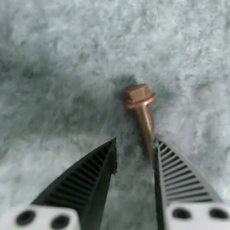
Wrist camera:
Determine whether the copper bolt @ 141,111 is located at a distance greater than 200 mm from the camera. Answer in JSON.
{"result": false}
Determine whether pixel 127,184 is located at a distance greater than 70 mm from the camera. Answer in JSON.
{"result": true}
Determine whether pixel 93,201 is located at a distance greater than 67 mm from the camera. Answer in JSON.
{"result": true}
